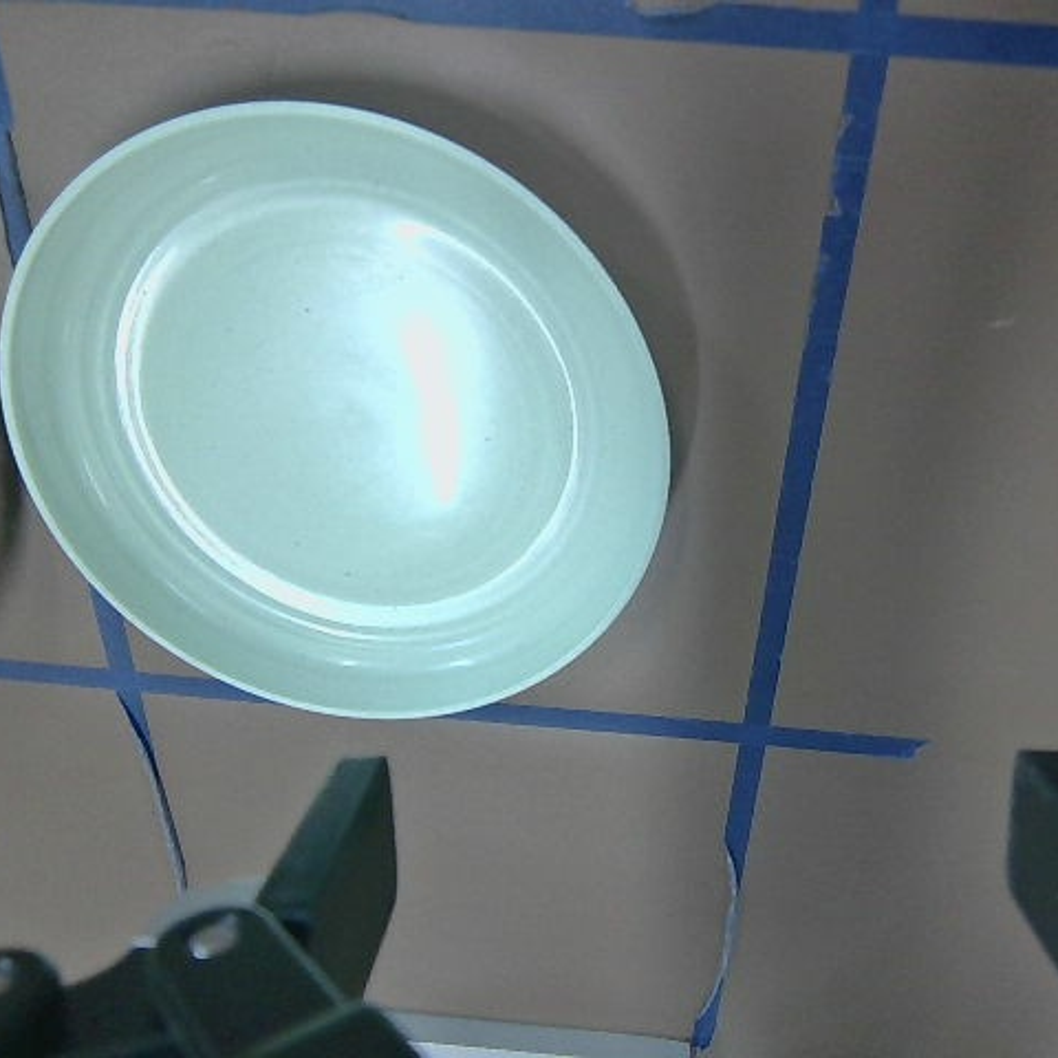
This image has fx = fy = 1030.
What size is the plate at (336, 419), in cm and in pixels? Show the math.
Real size ≈ 19.1 cm
Opposite edges: (25, 255), (646, 566)
Size in the image = √((646 − 25)² + (566 − 255)²) = 695 px
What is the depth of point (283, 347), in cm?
30.6
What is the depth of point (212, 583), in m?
0.343
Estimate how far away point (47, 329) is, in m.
0.293
